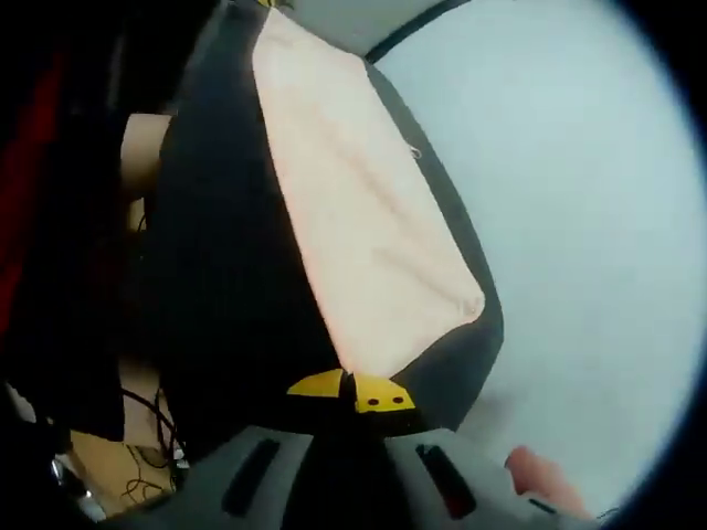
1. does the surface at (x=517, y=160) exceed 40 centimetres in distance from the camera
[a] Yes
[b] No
a
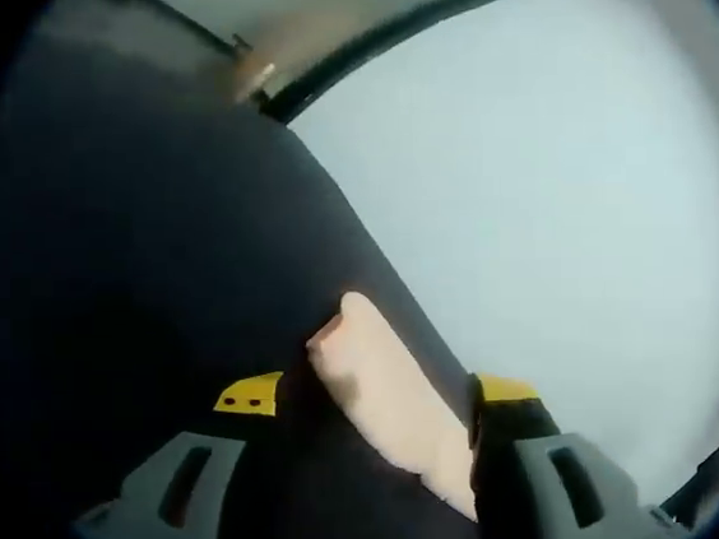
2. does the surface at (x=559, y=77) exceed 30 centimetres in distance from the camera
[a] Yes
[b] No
a
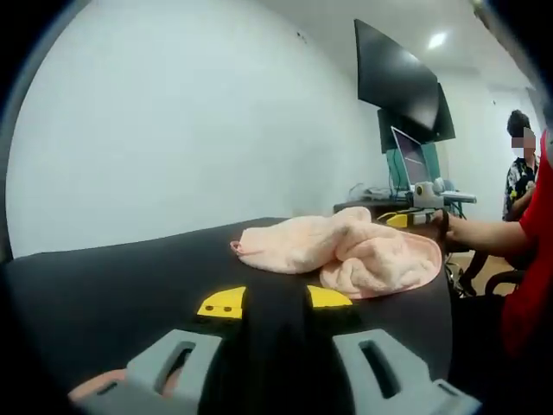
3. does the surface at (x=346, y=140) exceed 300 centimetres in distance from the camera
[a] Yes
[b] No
b
